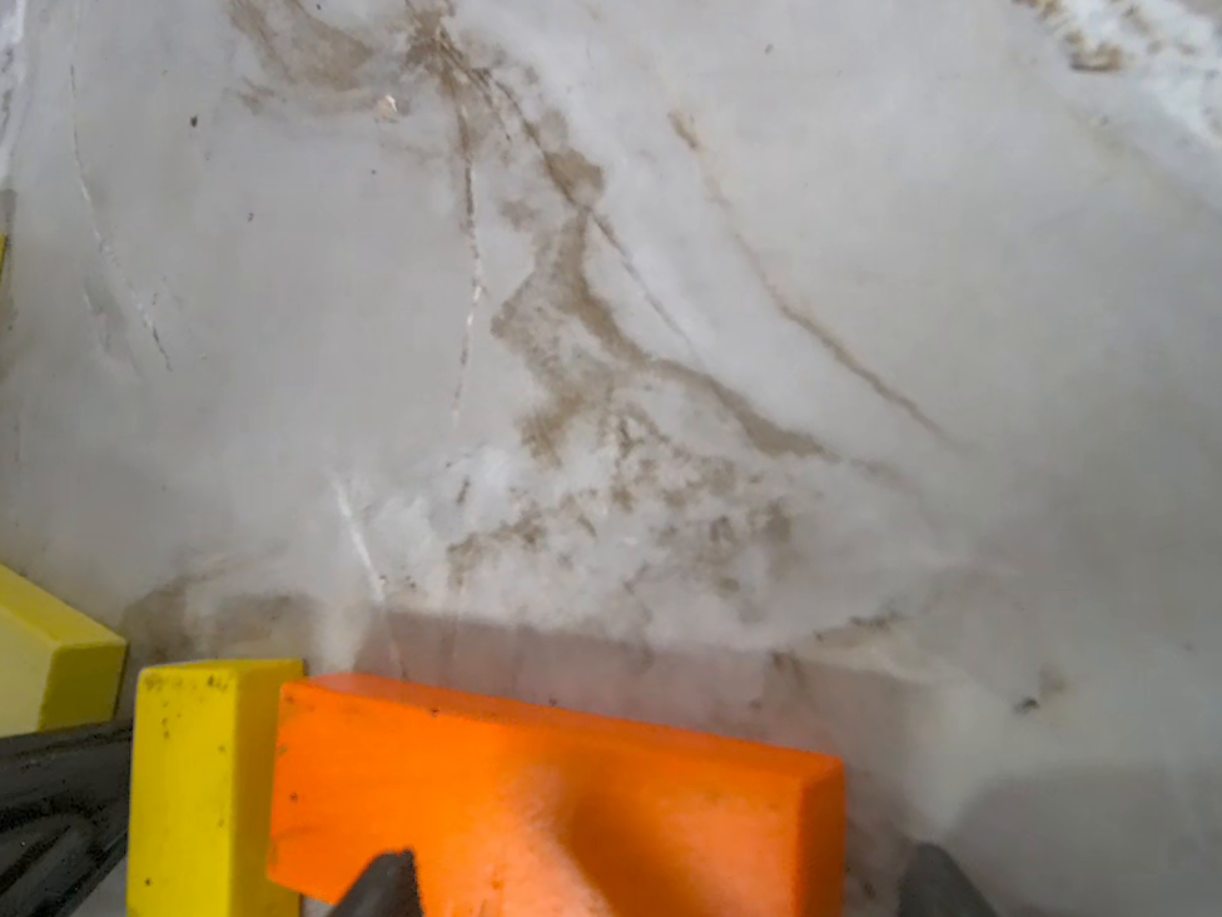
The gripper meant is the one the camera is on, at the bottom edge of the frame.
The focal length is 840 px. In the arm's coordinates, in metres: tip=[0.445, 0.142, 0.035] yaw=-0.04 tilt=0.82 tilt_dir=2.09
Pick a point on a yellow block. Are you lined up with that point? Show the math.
Yellow block: pixel (203, 870)
Spot straight below the gripper: (675, 893)
Gap right in the picture ≈ -0.089 m
Gap up in the picture ≈ -0.010 m (measured parallel to the ground, though from here the point appears above the landing spot)
Picture right, in the arm's axes = (cos(yaw), sin(yaw)) = (cos(-0.04), sin(-0.04)) = (0.999, -0.040)
Picture up, in the arm's axes = (-sin(yaw), cos(yaw)) = (0.040, 0.999)
Move = gap right × picture right + gap up × picture up = -0.089 × (0.999, -0.040) + (-0.010) × (0.040, 0.999) = (-0.089, -0.006) m
Goal = tip + move = (0.445, 0.142) + (-0.089, -0.006) = (0.356, 0.136) m
Distance to move = √((-0.089)² + (-0.006)²) = 0.089 m
Lined up (within 0.02 m)? 0.089 ≥ 0.02, so no
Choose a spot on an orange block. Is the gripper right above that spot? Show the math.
Orange block: pixel (556, 844)
Spot straight below the gripper: (675, 893)
Gap right in the picture ≈ -0.016 m
Gap up in the picture ≈ 0.003 m
Picture right, in the arm's axes = (cos(yaw), sin(yaw)) = (cos(-0.04), sin(-0.04)) = (0.999, -0.040)
Picture up, in the arm's axes = (-sin(yaw), cos(yaw)) = (0.040, 0.999)
Move = gap right × picture right + gap up × picture up = -0.016 × (0.999, -0.040) + 0.003 × (0.040, 0.999) = (-0.016, 0.004) m
Goal = tip + move = (0.445, 0.142) + (-0.016, 0.004) = (0.429, 0.146) m
Distance to move = √((-0.016)² + 0.004²) = 0.016 m
Lined up (within 0.02 m)? 0.016 < 0.02, so yes
